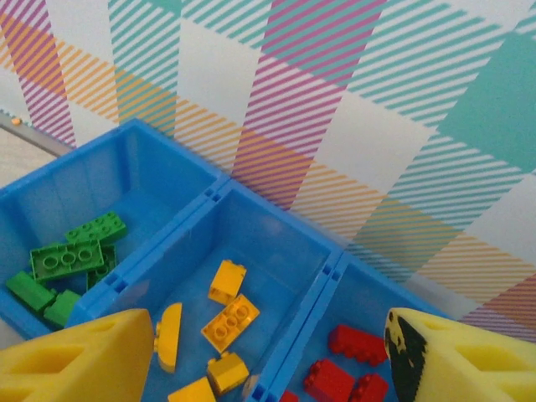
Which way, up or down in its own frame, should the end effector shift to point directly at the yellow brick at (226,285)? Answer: down
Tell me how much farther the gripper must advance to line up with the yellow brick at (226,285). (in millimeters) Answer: 233
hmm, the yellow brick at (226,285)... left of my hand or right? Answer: left
